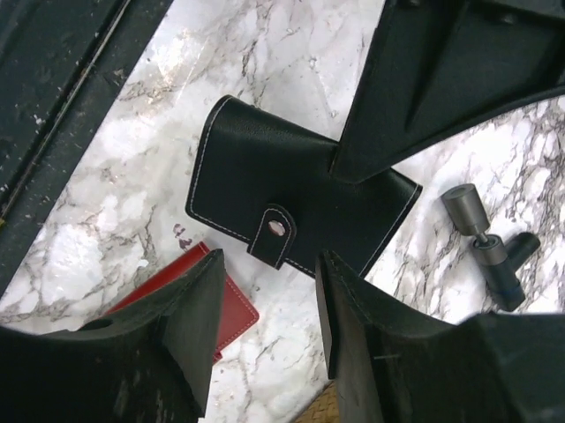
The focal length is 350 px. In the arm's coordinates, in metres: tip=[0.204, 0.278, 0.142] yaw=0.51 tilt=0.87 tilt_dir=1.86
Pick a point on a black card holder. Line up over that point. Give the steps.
Black card holder: pixel (263, 189)
Spot straight below the gripper: (258, 249)
Gap right in the image ≈ 0.000 m
Gap up in the image ≈ 0.031 m
Image right, in the arm's axes = (cos(yaw), sin(yaw)) = (cos(0.51), sin(0.51)) = (0.873, 0.488)
Image up, in the arm's axes = (-sin(yaw), cos(yaw)) = (-0.488, 0.873)
Move = gap right * image right + gap up * image up = 0.000 * (0.873, 0.488) + 0.031 * (-0.488, 0.873) = (-0.015, 0.027) m
New position = tip + move = (0.204, 0.278) + (-0.015, 0.027) = (0.189, 0.305) m
Length of the move = sqrt((-0.015)^2 + 0.027^2) = 0.031 m
Lined up before the move (within 0.02 m)? 0.031 >= 0.02, so no
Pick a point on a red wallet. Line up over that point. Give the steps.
Red wallet: pixel (240, 315)
Spot straight below the gripper: (258, 249)
Gap right in the image ≈ -0.002 m
Gap up in the image ≈ -0.059 m
Image right, in the arm's axes = (cos(yaw), sin(yaw)) = (cos(0.51), sin(0.51)) = (0.873, 0.488)
Image up, in the arm's axes = (-sin(yaw), cos(yaw)) = (-0.488, 0.873)
Move = gap right * image right + gap up * image up = -0.002 * (0.873, 0.488) + (-0.059) * (-0.488, 0.873) = (0.027, -0.052) m
New position = tip + move = (0.204, 0.278) + (0.027, -0.052) = (0.231, 0.226) m
Length of the move = sqrt(0.027^2 + (-0.052)^2) = 0.059 m
Lined up before the move (within 0.02 m)? 0.059 >= 0.02, so no
